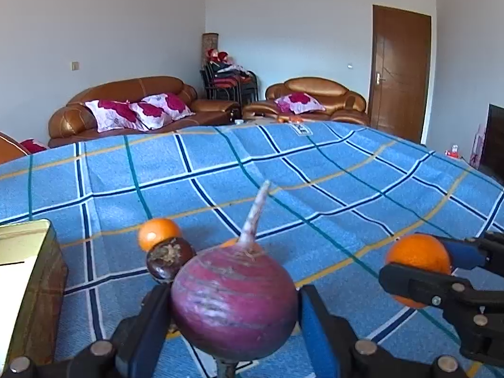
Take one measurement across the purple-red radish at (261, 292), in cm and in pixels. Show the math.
Real size ≈ 4.2 cm
Endpoints: (214, 247), (294, 325)
Apparent size = √((294 − 214)² + (325 − 247)²) = 112 px
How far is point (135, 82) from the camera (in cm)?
277.2
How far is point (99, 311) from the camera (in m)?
0.203
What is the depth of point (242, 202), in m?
0.361
